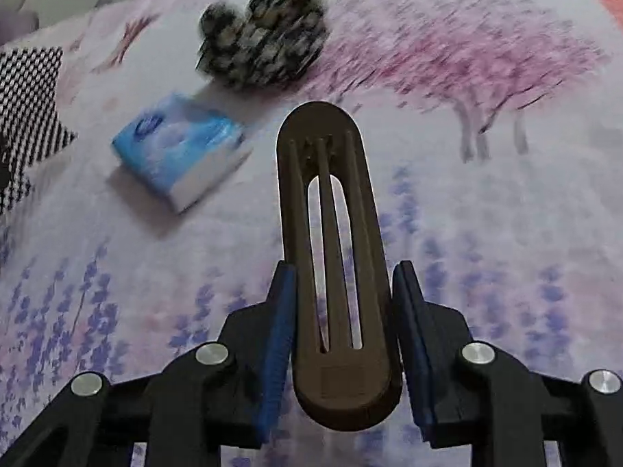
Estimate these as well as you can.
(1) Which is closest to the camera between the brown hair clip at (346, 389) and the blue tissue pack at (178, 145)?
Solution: the brown hair clip
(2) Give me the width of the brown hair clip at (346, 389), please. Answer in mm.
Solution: 24 millimetres
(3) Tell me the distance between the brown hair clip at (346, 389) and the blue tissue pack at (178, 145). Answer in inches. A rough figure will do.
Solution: 6 inches
